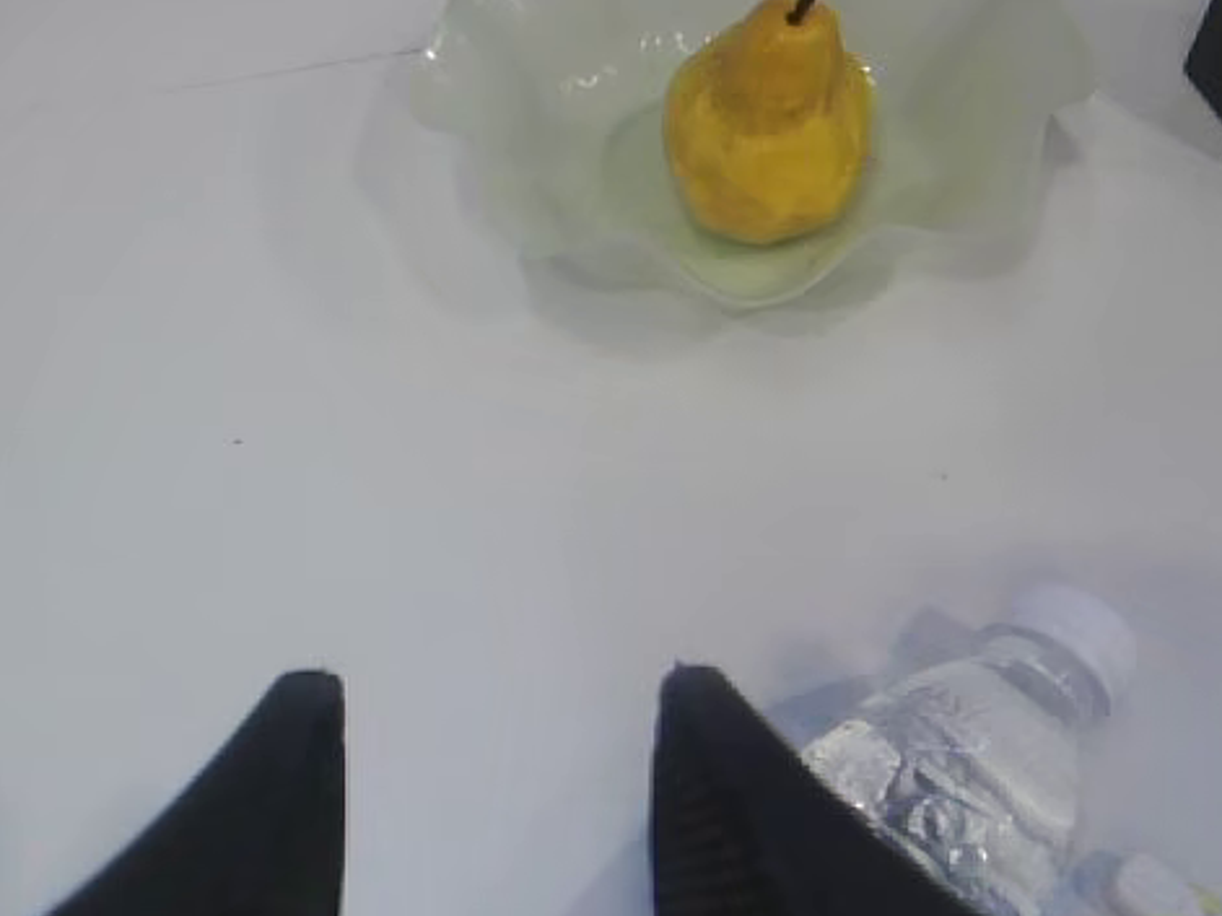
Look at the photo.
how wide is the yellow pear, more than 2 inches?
Yes
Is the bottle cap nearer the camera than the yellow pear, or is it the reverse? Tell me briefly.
It's the bottle cap.
